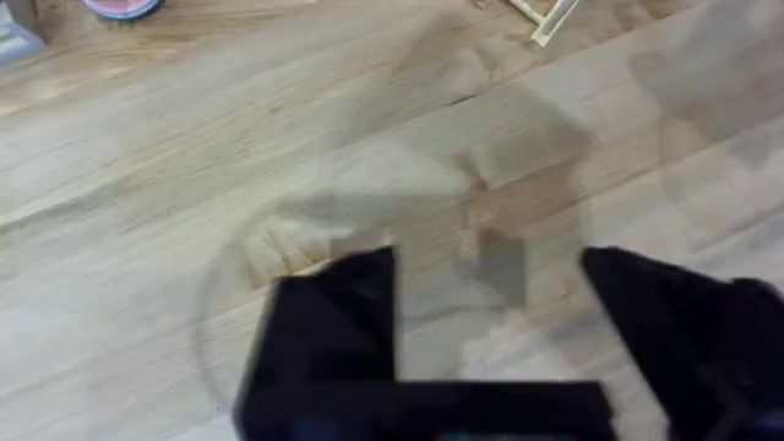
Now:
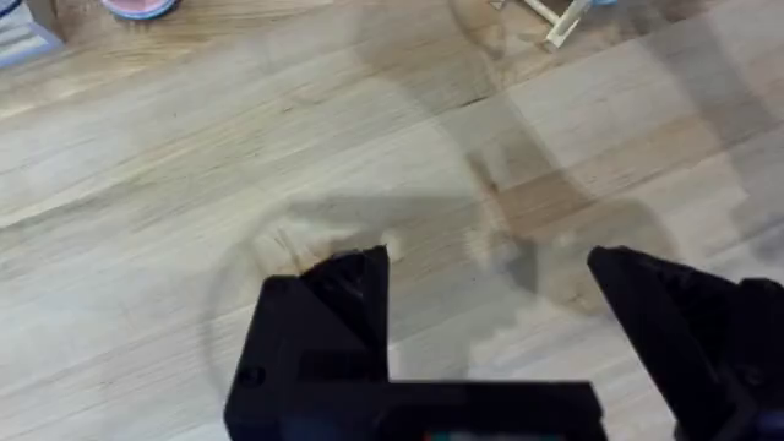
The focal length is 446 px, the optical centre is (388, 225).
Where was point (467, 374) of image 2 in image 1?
[461, 372]
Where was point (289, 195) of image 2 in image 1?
[278, 196]
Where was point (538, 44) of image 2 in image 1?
[523, 44]
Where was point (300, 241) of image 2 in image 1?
[290, 242]
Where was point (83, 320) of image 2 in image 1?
[71, 324]
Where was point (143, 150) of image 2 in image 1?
[130, 151]
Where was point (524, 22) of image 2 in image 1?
[509, 21]
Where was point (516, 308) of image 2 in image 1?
[507, 306]
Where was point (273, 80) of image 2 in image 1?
[260, 80]
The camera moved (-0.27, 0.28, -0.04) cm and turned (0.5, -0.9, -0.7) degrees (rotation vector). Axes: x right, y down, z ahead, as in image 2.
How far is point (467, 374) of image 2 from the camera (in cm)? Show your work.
In image 1: (461, 372)
Lens distortion: small
Corrected for the turn = (461, 372) rotated by (-0.5, 0.9, 0.7) degrees = (467, 378)
Shift in y = 378 - 374 = 4 px, too small to triangulate
Estimated depth ≈ 41.3 cm
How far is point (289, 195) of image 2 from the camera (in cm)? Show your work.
In image 1: (278, 196)
Lens distortion: small
Corrected for the turn = (278, 196) rotated by (-0.5, 0.9, 0.7) degrees = (286, 199)
Shift in y = 199 - 195 = 4 px, too small to triangulate
Estimated depth ≈ 41.2 cm
